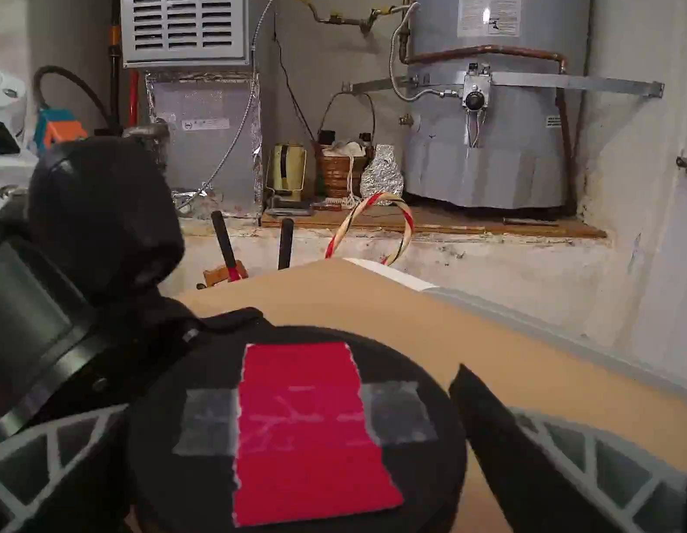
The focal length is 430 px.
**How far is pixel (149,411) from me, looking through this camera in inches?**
3.2

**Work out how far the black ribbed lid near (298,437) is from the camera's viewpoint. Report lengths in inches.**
3.1

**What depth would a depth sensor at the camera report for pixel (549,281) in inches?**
54.1

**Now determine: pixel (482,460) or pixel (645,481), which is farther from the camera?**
pixel (482,460)

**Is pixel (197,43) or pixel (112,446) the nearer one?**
pixel (112,446)

